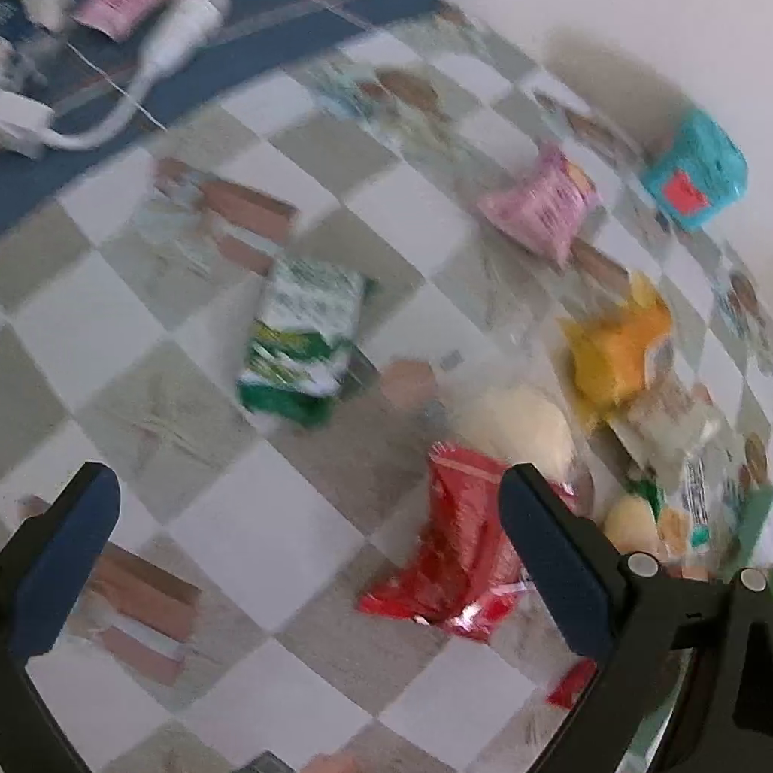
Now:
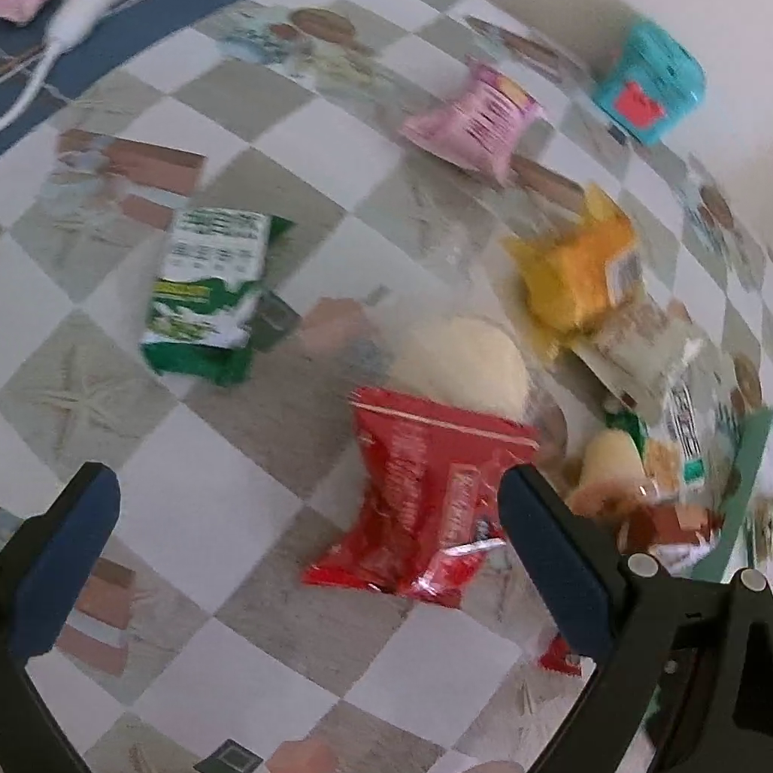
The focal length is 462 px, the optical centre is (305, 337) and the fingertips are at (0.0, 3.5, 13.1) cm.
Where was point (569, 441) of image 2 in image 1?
[595, 502]
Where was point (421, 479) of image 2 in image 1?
[480, 526]
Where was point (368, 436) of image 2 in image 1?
[439, 485]
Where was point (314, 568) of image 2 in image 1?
[370, 598]
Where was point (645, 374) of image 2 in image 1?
[667, 449]
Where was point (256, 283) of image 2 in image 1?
[350, 339]
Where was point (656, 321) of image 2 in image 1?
[681, 402]
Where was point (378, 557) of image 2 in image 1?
[431, 591]
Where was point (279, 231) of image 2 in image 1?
[368, 292]
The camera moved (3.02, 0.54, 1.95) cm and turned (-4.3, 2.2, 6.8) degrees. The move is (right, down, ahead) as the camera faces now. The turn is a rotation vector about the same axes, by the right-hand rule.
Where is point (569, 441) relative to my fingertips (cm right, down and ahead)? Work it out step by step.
Match in image 1: (595, 502)
Lens distortion: too large to triangulate
Depth ≈ 20.4 cm
Right of the camera ≈ 13.5 cm
Down from the camera ≈ 5.3 cm
Offset = (right, down, depth) - fingertips = (13.5, 5.3, 20.4) - (0.0, 3.5, 13.1) = (13.5, 1.8, 7.3) cm
If I closed now, would that point be between the fingertips? no
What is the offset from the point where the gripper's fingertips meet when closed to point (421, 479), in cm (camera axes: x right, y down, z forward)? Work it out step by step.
Match in image 1: (480, 526)
Lens distortion: too large to triangulate
Depth ≈ 14.6 cm
Right of the camera ≈ 3.9 cm
Down from the camera ≈ 4.7 cm
Offset = (right, down, depth) - fingertips = (3.9, 4.7, 14.6) - (0.0, 3.5, 13.1) = (3.9, 1.2, 1.5) cm
If I closed now, would that point be between the fingertips? maybe
